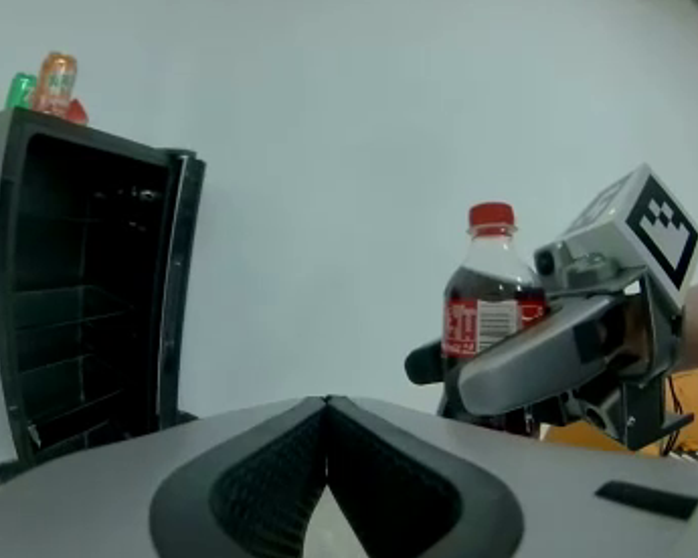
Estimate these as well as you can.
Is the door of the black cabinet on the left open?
Yes, it's open.
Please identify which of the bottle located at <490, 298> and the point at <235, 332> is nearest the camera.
bottle located at <490, 298>
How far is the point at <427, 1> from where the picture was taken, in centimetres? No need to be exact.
73
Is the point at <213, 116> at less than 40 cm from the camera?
No
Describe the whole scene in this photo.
A gripper holds a bottle of dark drink with a red cap on the right, in front of a plain pale wall. On the left is an open black cabinet with shelves, and some cans sit on top of it. The dark jaws of another gripper are at the bottom edge.
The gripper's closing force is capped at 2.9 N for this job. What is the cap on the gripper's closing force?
2.9 N
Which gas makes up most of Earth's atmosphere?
Nitrogen
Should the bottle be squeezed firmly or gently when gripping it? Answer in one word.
Gently
